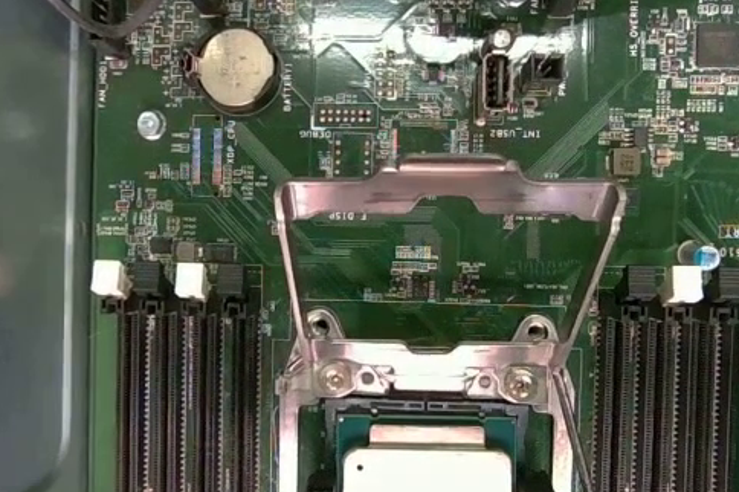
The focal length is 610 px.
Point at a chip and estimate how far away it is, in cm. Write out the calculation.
Pixel: (718, 38)
Edge pixels: (719, 23), (719, 67)
Size in the image = 67 - 23 = 44 px
Real size: about 1.1 cm
Depth = focal length * real size / size in the image = 610 * 1.1 / 44 = 15.2 cm
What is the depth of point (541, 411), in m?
0.154
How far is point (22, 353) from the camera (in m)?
0.138
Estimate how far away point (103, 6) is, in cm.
15.5
